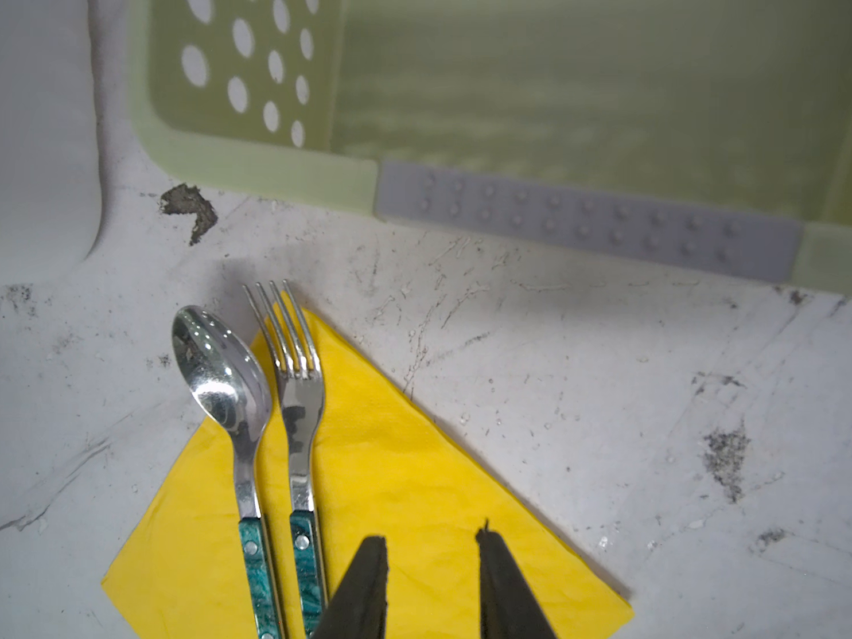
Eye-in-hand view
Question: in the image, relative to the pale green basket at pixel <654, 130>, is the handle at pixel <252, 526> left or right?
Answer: left

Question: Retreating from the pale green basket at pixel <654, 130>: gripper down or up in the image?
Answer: down

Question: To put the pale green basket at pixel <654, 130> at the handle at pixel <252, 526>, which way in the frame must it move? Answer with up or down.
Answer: down

